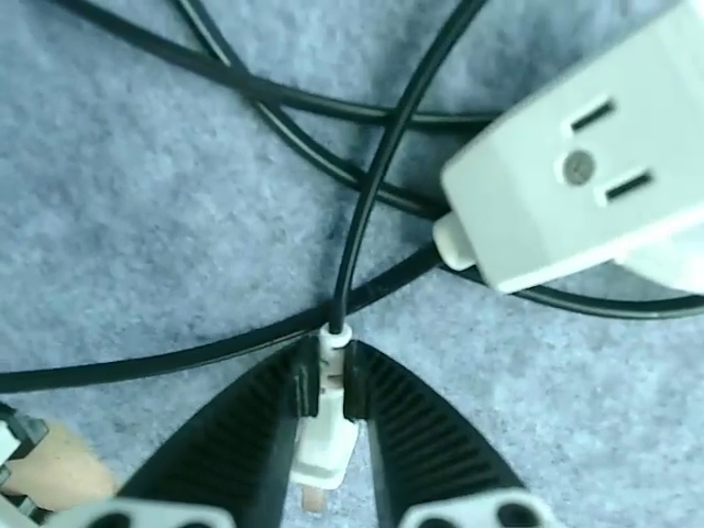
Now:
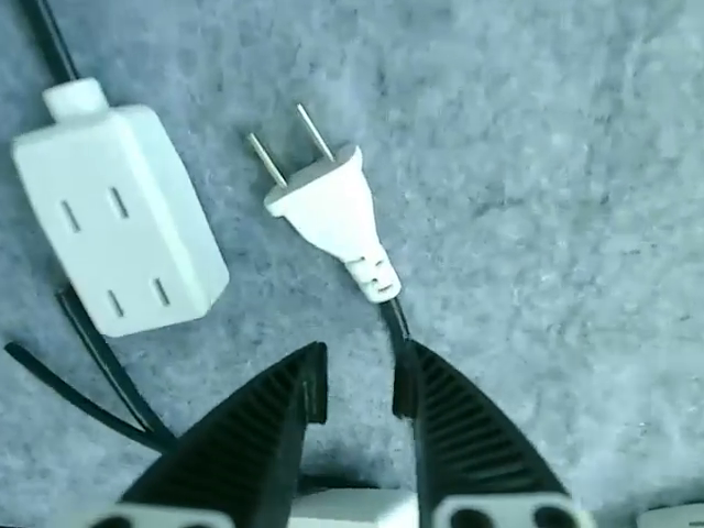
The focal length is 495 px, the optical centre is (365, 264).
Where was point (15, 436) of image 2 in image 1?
[50, 172]
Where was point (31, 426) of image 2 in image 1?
[67, 143]
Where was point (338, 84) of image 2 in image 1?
out of view
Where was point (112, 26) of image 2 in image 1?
out of view
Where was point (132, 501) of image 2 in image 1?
on the gripper
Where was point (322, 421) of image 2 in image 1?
on the gripper
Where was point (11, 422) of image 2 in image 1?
[39, 146]
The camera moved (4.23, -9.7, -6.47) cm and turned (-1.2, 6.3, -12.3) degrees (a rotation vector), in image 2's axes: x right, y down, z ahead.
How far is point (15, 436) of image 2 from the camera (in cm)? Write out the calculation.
In image 1: (50, 172)
Lens distortion: small
With the camera's turn undone = (50, 172) rotated by (1.2, -6.3, 12.3) degrees = (-3, 77)
Parallax in y = 77 - 436 = -359 px
Pixels from centre = 77 - 264 = -187 px
Depth = (focal length * move down - pixels from centre * move ahead) / parallax = (495 * (-9.7) - (-187) * (-6.47)) / (-359) = (-4801.5 - 1209.89) / (-359) = -6011.39 / (-359) = 16.7 cm
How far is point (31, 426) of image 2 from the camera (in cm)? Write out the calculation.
In image 1: (67, 143)
Lens distortion: small
With the camera's turn undone = (67, 143) rotated by (1.2, -6.3, 12.3) degrees = (23, 51)
Parallax in y = 51 - 426 = -375 px
Pixels from centre = 51 - 264 = -213 px
Depth = (focal length * move down - pixels from centre * move ahead) / parallax = (495 * (-9.7) - (-213) * (-6.47)) / (-375) = (-4801.5 - 1378.11) / (-375) = -6179.61 / (-375) = 16.5 cm
